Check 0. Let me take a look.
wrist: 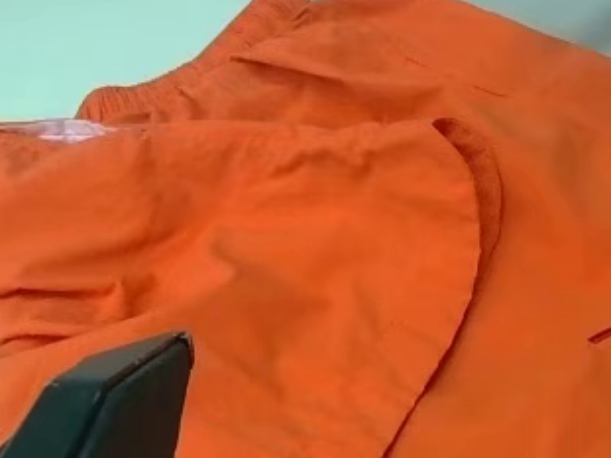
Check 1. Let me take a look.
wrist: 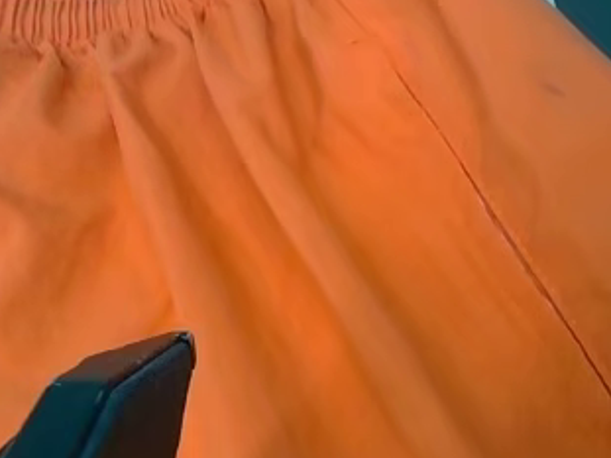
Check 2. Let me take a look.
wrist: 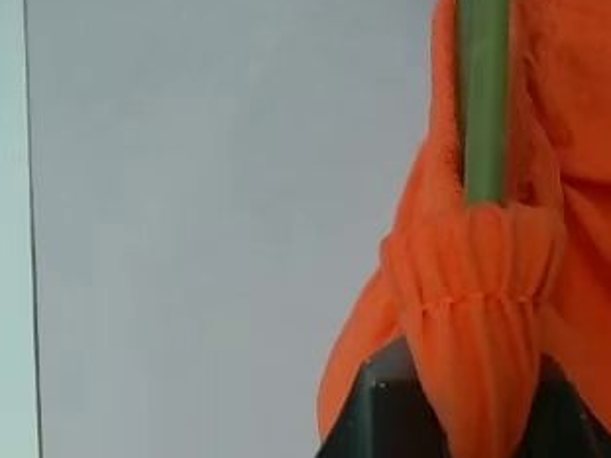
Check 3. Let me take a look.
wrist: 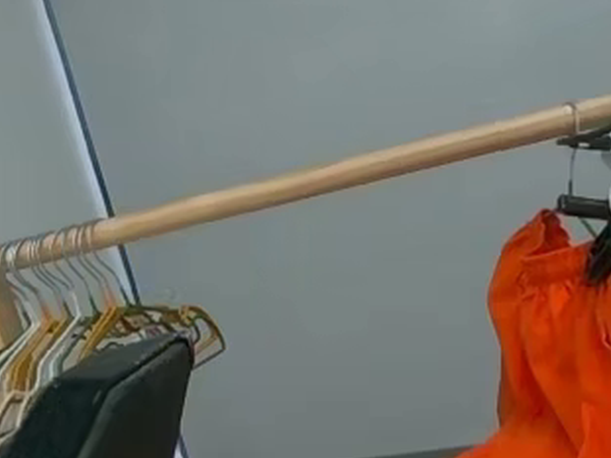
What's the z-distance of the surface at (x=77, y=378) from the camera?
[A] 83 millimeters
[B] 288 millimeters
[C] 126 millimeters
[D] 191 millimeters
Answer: [A] 83 millimeters
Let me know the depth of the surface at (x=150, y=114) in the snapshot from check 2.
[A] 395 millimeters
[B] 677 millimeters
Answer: [A] 395 millimeters
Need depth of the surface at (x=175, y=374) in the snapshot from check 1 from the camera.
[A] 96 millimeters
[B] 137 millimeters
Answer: [A] 96 millimeters
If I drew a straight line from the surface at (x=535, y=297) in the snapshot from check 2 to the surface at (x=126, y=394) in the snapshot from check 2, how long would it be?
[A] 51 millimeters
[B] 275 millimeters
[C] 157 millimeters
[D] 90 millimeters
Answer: [B] 275 millimeters
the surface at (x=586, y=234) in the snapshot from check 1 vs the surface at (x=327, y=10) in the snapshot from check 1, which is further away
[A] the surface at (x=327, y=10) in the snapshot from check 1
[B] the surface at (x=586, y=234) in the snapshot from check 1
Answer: [A] the surface at (x=327, y=10) in the snapshot from check 1
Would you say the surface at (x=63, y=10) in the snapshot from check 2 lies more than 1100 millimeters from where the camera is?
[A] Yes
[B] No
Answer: [B] No
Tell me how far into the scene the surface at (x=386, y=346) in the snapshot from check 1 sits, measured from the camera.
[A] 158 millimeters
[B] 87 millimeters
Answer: [A] 158 millimeters
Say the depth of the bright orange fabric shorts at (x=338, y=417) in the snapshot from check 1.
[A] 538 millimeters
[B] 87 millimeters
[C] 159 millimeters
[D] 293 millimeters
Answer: [C] 159 millimeters
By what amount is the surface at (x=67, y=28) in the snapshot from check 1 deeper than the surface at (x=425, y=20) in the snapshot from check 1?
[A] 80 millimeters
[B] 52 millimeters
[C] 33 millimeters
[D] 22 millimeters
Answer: [B] 52 millimeters
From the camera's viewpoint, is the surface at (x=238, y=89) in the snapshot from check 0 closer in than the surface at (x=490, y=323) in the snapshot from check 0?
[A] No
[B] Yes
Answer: [A] No
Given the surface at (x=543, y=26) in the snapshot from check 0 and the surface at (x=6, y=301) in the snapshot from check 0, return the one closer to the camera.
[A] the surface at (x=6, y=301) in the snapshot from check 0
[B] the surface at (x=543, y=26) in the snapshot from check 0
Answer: [A] the surface at (x=6, y=301) in the snapshot from check 0
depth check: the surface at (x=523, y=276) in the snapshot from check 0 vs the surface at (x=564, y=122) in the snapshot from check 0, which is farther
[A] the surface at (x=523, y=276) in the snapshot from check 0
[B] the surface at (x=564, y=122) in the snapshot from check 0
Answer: [B] the surface at (x=564, y=122) in the snapshot from check 0
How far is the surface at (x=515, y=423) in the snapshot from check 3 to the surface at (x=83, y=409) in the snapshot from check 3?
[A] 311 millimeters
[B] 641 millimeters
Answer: [B] 641 millimeters
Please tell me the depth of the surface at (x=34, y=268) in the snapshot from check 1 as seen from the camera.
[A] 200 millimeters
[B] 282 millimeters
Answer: [A] 200 millimeters
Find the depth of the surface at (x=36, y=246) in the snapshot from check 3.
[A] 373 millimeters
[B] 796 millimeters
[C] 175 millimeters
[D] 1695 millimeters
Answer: [B] 796 millimeters
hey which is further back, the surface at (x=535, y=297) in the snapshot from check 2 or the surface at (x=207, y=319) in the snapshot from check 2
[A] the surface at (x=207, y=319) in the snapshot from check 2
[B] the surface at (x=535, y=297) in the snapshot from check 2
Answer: [A] the surface at (x=207, y=319) in the snapshot from check 2
